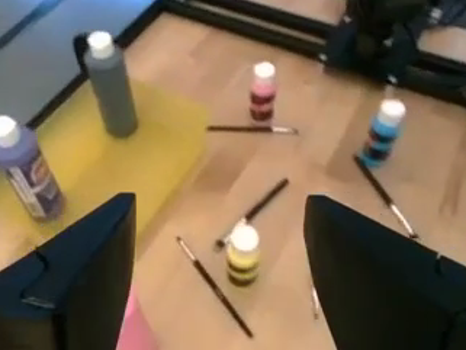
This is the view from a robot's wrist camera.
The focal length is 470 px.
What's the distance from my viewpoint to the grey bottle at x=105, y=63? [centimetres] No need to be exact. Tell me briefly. The grey bottle at x=105, y=63 is at a depth of 58 cm.
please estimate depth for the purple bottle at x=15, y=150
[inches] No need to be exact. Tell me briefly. The purple bottle at x=15, y=150 has a depth from the camera of 20 in.
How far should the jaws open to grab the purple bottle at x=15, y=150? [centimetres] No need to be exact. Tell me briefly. Edge to edge, the purple bottle at x=15, y=150 spans 4 cm.
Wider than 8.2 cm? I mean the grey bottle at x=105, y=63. no
